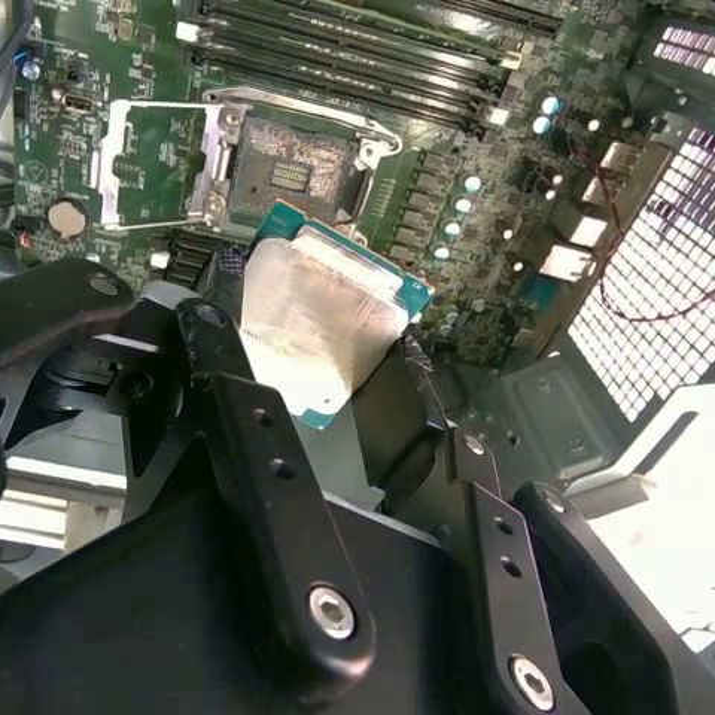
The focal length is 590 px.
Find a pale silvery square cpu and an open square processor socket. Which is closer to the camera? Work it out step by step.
Pale silvery square cpu: pixel (312, 326), depth ≈ 14.5 cm
Open square processor socket: pixel (295, 170), depth ≈ 30.6 cm
Comparison: 14.5 < 30.6
Closer to the camera: pale silvery square cpu
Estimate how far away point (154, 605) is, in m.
0.062
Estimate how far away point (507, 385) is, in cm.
32.3
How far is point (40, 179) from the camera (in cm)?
31.5
